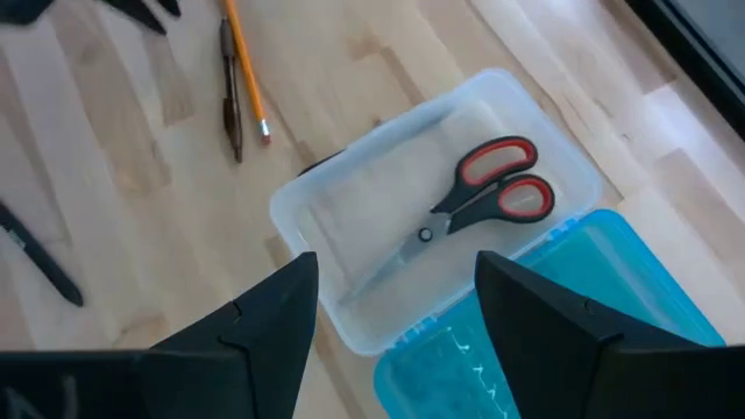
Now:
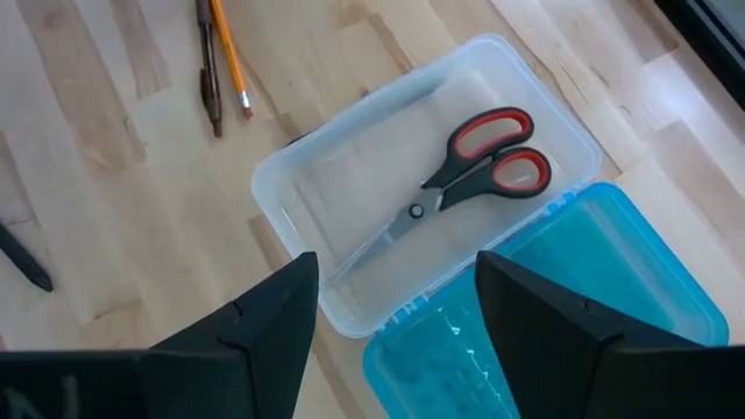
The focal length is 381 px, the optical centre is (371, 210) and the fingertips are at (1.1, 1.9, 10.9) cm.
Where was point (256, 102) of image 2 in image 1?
[275, 130]
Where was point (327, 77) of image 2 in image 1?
[341, 107]
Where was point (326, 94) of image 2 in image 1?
[340, 123]
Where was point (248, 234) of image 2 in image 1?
[266, 255]
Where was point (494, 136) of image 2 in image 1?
[499, 164]
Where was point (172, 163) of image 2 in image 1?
[196, 186]
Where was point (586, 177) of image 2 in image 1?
[588, 204]
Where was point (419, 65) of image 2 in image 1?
[429, 97]
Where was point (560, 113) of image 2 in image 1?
[563, 142]
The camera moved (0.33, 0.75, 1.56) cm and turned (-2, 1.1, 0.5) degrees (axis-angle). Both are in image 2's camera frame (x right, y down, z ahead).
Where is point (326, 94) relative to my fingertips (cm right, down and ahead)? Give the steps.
In image 1: (340, 123)
Lens distortion: small
Without the rotation = (340, 123) rotated by (2, -1.1, -0.5) degrees = (331, 109)
Shift in y = 109 - 94 = 15 px
Pixels from centre = 109 - 210 = -101 px
Depth = (focal length × move down - pixels from centre × move ahead) / shift = (381 × 0.75 - (-101) × 1.56) / 15 = (285.75 - (-157.56)) / 15 = 443.31 / 15 = 29.6 cm
Right of the camera = (x - centre x) × depth / focal length = (326 - 371) × 29.6 / 381 = -3.5 cm
Down from the camera = (y - centre y) × depth / focal length = (94 - 210) × 29.6 / 381 = -9.0 cm
Offset = (right, down, depth) - fingertips = (-3.5, -9.0, 29.6) - (1.1, 1.9, 10.9) = (-4.6, -10.9, 18.7) cm
If I closed now, would that point be between the fingertips? no
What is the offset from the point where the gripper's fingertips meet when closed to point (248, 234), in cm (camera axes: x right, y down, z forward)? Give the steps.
In image 1: (266, 255)
Lens distortion: small
Without the rotation = (266, 255) rotated by (2, -1.1, -0.5) degrees = (259, 243)
Shift in x = 259 - 248 = 11 px
Pixels from centre = 259 - 371 = -112 px
Depth = (focal length × move right - pixels from centre × move ahead) / shift = (381 × 0.33 - (-112) × 1.56) / 11 = (125.73 - (-174.72)) / 11 = 300.45 / 11 = 27.3 cm
Right of the camera = (x - centre x) × depth / focal length = (248 - 371) × 27.3 / 381 = -8.8 cm
Down from the camera = (y - centre y) × depth / focal length = (234 - 210) × 27.3 / 381 = 1.7 cm
Offset = (right, down, depth) - fingertips = (-8.8, 1.7, 27.3) - (1.1, 1.9, 10.9) = (-9.9, -0.2, 16.4) cm
If I closed now, would that point be between the fingertips? no
